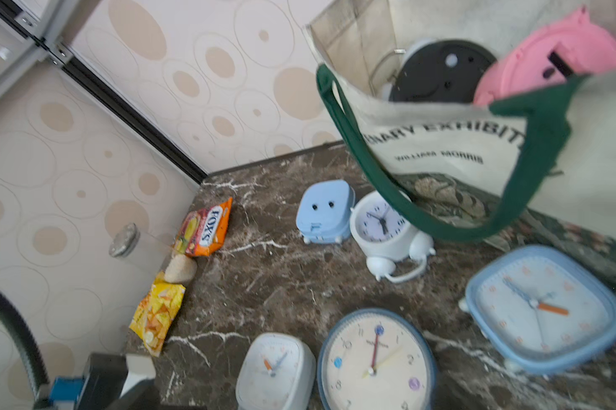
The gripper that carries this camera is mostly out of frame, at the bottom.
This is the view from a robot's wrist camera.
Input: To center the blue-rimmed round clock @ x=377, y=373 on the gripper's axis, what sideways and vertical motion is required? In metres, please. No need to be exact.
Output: Right 0.09 metres, down 0.16 metres
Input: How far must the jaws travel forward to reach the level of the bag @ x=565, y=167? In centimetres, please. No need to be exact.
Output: 11 centimetres
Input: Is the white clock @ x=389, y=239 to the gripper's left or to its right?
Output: Right
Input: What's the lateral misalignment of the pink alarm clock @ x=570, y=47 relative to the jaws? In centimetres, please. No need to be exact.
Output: Right 22 centimetres
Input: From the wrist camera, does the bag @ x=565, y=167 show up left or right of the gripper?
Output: Right
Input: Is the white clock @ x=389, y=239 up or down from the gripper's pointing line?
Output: Down
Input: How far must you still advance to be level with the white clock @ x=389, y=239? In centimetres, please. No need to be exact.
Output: 26 centimetres
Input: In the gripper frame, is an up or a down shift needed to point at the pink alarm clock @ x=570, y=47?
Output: Up
